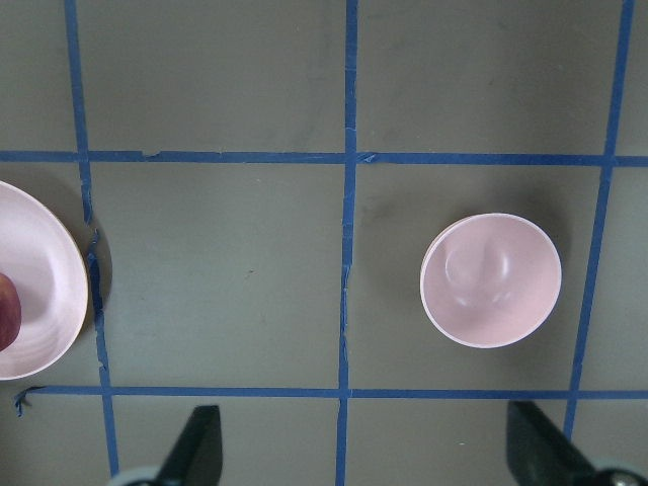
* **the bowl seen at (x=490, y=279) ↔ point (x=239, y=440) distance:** 30 centimetres
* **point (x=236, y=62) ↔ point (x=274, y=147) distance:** 8 centimetres
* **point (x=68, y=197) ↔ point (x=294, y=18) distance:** 26 centimetres
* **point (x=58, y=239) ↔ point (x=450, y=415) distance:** 42 centimetres
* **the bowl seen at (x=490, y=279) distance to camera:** 45 centimetres
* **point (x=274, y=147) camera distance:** 42 centimetres
